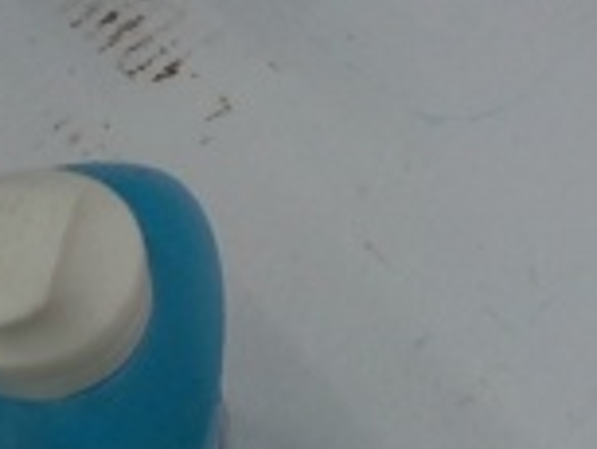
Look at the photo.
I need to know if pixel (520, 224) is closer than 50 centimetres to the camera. Yes
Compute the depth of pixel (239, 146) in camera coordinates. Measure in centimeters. 36.8 centimetres
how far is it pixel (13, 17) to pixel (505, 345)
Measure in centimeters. 27.0 centimetres
